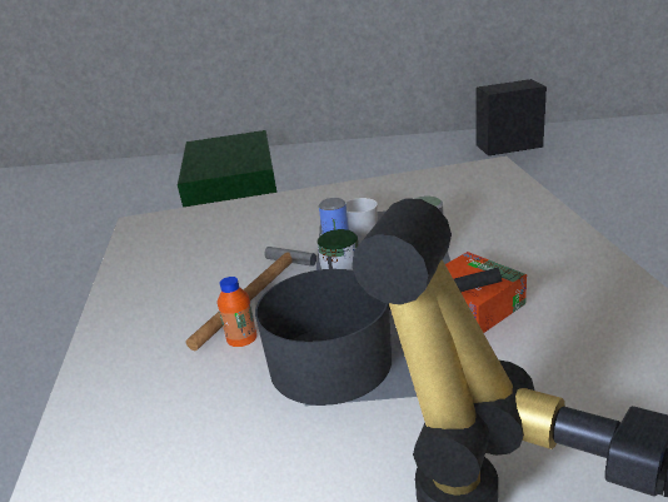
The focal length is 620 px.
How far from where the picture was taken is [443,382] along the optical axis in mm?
616

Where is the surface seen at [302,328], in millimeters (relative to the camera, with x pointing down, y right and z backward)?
(132, -53, -1041)

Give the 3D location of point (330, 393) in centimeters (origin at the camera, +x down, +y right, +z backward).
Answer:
(20.5, -0.4, -87.8)

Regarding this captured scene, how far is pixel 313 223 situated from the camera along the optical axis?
1.45m

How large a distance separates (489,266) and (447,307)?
1.623ft

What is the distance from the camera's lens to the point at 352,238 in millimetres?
1106

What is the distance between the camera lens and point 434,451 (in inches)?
25.40

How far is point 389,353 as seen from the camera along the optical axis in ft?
3.06

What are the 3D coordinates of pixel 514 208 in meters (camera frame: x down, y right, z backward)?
(-0.096, 0.413, -1.394)

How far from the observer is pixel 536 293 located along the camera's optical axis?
3.546ft

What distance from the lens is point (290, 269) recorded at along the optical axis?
126.2cm

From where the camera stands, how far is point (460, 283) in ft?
2.93

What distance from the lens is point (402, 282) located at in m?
0.56
